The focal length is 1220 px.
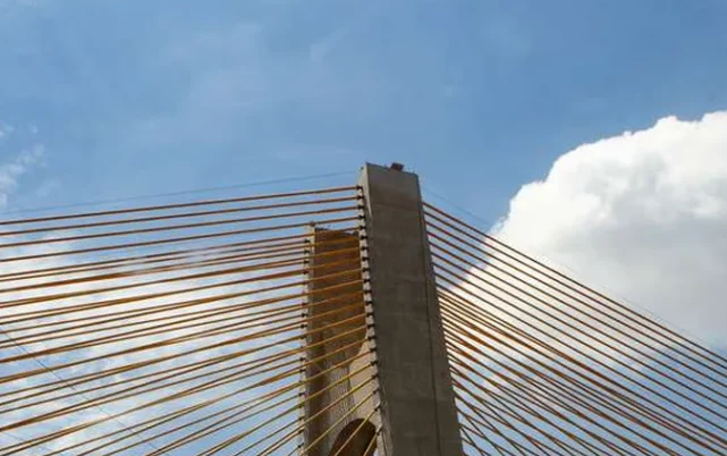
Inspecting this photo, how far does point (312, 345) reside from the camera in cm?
2743

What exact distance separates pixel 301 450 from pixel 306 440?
3632 mm

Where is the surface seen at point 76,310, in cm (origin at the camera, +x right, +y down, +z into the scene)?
(-589, 169, 2493)

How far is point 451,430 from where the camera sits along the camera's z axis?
90.6 feet

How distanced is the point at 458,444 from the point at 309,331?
14.2ft

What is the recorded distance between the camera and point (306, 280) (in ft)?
93.6

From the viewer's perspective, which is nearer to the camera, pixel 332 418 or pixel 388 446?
pixel 388 446

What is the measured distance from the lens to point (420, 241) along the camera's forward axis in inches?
1185

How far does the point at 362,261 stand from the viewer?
29195 mm

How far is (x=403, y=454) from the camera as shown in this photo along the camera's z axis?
26.6 metres

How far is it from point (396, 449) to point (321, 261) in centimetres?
757

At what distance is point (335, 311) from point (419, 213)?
447cm

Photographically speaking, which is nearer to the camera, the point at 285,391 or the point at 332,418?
the point at 285,391

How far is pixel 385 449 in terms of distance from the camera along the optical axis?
26.7 m

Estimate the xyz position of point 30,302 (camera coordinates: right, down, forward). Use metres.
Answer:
(-6.67, 1.49, 24.30)

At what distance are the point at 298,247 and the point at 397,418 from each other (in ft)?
16.4

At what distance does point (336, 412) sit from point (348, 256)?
163 inches

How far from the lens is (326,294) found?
32549 millimetres

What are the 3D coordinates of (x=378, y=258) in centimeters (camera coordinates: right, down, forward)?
(36, 73, 2918)

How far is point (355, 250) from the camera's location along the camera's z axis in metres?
30.9
